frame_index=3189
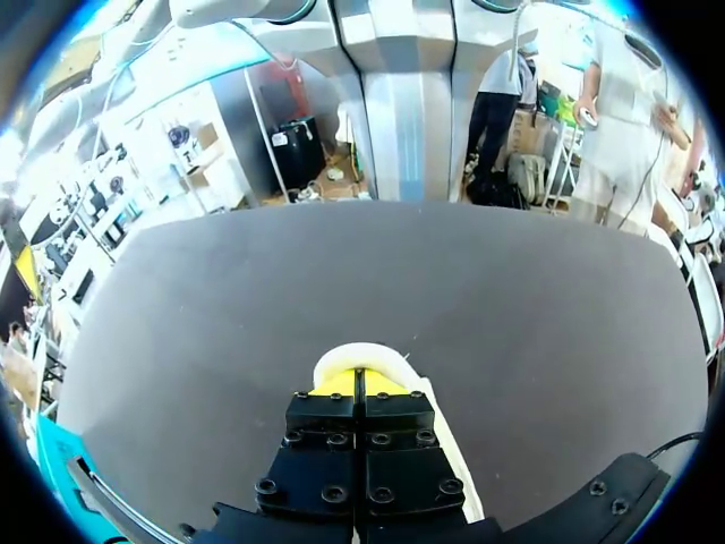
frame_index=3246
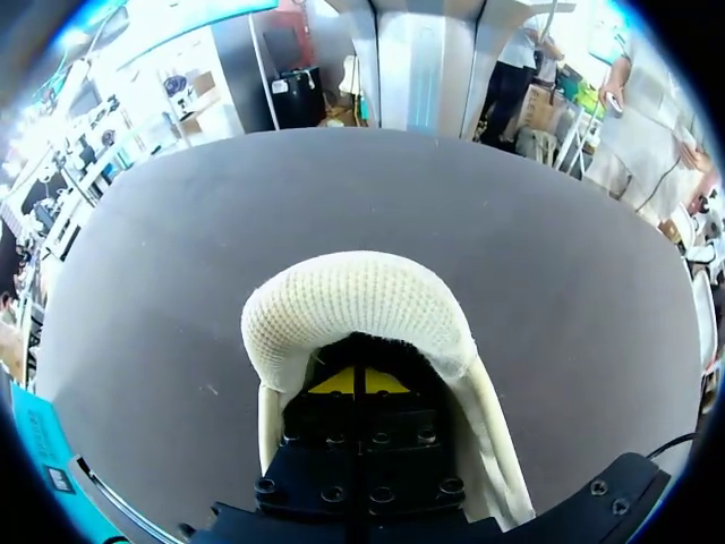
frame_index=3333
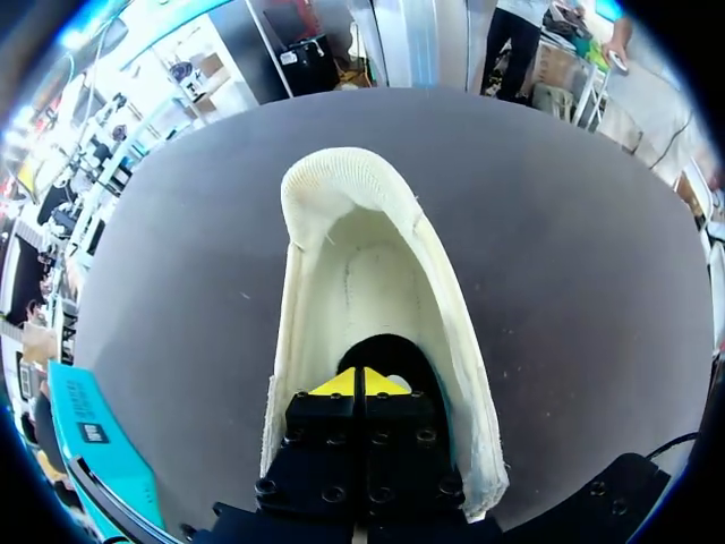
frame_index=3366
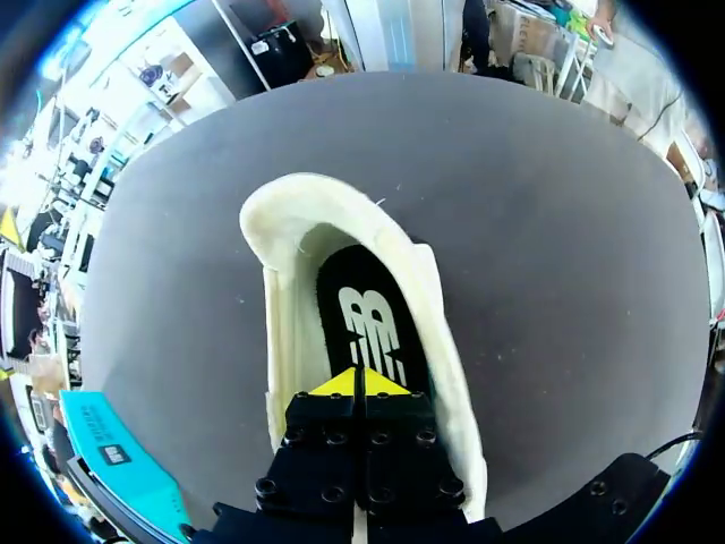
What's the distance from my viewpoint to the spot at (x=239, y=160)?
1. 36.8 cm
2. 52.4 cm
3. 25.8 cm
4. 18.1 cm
3.
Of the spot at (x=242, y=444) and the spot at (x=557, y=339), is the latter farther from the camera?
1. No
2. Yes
1.
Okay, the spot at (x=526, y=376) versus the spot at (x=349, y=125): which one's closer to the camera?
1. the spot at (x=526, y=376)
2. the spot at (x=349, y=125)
1.
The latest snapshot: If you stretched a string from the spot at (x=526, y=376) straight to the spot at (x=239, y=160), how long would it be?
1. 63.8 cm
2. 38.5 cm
2.
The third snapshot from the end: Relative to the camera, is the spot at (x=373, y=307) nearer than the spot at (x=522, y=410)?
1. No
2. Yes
2.
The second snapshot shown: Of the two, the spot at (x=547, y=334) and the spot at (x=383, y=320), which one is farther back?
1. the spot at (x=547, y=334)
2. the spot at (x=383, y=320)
1.
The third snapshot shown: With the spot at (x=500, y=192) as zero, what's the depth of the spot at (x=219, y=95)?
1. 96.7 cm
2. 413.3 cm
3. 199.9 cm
1.
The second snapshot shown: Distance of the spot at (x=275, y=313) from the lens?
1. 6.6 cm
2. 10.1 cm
1.
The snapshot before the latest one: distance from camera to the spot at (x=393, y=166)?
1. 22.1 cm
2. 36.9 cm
1.
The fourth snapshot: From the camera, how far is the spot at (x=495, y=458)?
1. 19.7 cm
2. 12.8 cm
2.
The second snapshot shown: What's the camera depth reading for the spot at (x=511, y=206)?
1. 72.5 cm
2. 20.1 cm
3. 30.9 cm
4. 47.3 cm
2.
